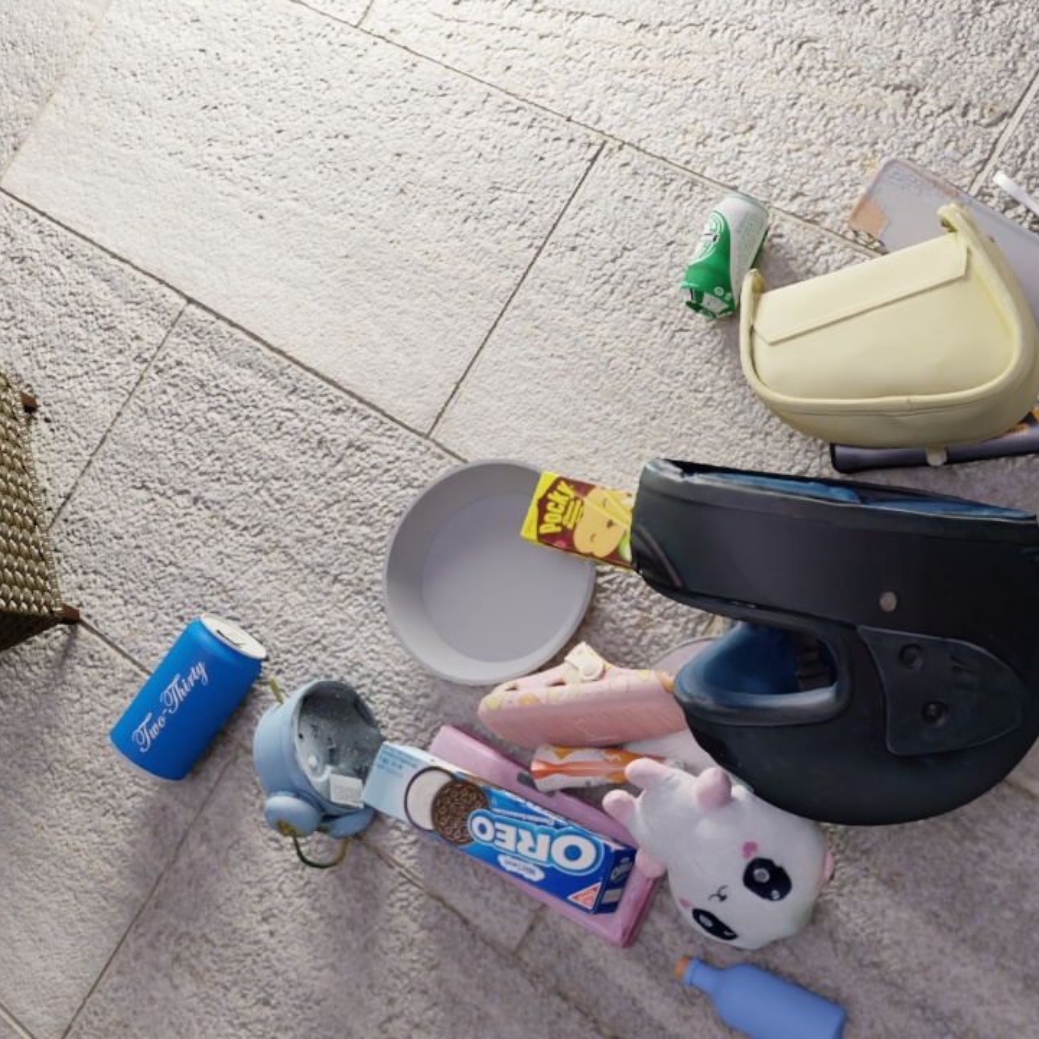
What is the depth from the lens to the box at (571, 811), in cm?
110.3
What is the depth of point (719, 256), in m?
1.13
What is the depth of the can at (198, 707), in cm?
121.5
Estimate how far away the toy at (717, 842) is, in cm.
99.5
